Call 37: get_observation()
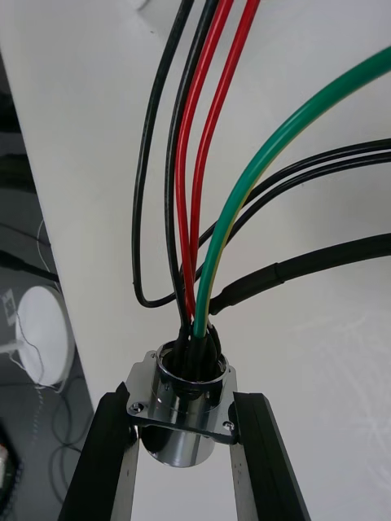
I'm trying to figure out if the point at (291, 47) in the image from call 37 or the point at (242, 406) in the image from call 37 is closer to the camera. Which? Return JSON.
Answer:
{"value": "point at (242, 406) in the image from call 37"}
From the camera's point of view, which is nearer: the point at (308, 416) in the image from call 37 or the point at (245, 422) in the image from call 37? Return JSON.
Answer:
{"value": "point at (245, 422) in the image from call 37"}
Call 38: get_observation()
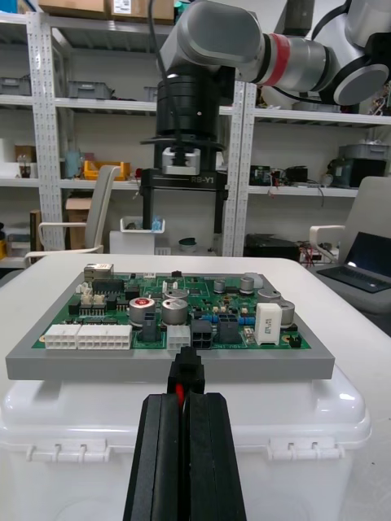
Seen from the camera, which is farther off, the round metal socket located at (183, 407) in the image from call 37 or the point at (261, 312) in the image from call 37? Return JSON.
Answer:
{"value": "point at (261, 312) in the image from call 37"}
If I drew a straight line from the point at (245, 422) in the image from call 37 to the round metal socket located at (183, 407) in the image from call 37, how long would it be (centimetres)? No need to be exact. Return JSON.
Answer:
{"value_cm": 2}
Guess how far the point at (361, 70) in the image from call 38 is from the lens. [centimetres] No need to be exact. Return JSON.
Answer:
{"value_cm": 43}
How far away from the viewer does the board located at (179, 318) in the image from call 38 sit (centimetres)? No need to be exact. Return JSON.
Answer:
{"value_cm": 22}
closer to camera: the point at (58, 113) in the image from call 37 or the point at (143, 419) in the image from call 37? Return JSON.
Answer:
{"value": "point at (143, 419) in the image from call 37"}
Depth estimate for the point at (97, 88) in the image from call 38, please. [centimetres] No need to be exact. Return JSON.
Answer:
{"value_cm": 225}
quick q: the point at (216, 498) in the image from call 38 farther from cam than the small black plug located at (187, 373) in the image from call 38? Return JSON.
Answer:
{"value": false}
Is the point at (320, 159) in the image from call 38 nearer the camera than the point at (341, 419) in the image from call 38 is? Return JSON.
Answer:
{"value": false}
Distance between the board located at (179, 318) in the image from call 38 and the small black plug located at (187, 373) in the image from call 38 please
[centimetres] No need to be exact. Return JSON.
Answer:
{"value_cm": 10}
